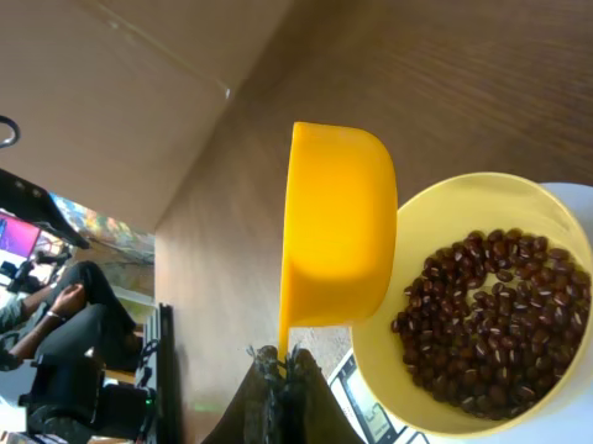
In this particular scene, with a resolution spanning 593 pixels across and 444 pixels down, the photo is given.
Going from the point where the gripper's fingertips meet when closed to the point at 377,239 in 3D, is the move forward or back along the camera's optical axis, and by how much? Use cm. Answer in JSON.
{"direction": "forward", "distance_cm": 2.0}

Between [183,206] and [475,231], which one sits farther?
[183,206]

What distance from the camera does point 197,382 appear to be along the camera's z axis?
514mm

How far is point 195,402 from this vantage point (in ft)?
1.631

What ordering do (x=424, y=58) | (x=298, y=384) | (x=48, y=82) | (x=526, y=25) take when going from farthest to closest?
(x=48, y=82) → (x=424, y=58) → (x=526, y=25) → (x=298, y=384)

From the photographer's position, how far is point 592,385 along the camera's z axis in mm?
165

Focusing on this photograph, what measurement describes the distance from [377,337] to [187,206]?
0.709 m

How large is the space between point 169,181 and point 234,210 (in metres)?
0.401

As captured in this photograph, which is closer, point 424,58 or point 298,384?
point 298,384

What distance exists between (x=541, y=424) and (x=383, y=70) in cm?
38.2

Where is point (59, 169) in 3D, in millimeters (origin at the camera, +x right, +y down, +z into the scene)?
(-530, -118, 884)

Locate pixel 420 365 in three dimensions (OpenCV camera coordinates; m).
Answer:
(0.064, 0.074, 0.207)

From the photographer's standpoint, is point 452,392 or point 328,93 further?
point 328,93

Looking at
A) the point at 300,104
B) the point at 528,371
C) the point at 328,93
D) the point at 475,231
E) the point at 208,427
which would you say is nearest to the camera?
the point at 528,371

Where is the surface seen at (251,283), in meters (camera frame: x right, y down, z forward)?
(-0.057, 0.077, 0.505)

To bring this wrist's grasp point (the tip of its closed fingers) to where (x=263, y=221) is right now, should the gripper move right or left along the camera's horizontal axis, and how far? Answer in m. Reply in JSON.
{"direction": "left", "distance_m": 0.043}

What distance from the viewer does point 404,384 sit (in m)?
0.201

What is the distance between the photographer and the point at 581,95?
10.15 inches

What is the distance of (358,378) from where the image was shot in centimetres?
28.7

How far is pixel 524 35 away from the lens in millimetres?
314

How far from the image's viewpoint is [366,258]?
0.371 ft

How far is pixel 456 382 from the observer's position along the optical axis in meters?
0.193

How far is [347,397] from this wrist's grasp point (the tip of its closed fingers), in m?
0.218

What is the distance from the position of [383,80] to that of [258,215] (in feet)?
0.792

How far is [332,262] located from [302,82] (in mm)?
569

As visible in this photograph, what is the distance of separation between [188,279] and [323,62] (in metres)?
0.414

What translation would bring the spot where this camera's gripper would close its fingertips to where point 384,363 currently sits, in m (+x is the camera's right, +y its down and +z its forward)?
(0.047, 0.039, 0.114)
